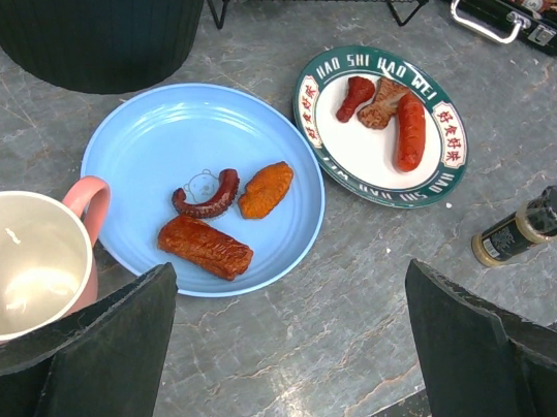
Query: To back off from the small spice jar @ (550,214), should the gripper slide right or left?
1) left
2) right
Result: 1) left
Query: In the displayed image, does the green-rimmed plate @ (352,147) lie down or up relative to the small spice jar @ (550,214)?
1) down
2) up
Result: 2) up
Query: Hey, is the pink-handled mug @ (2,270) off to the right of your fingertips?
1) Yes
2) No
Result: 2) No
